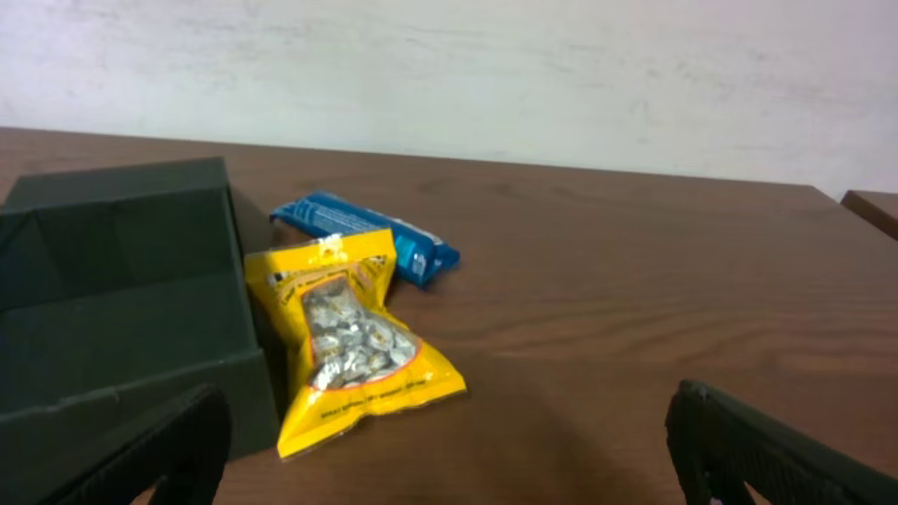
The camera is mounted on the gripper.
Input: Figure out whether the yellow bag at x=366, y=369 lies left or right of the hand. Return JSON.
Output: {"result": "left"}
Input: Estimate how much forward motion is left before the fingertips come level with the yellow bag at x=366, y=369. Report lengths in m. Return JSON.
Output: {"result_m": 0.144}
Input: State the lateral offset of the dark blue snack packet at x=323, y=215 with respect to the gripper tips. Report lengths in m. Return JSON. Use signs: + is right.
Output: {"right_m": -0.110}
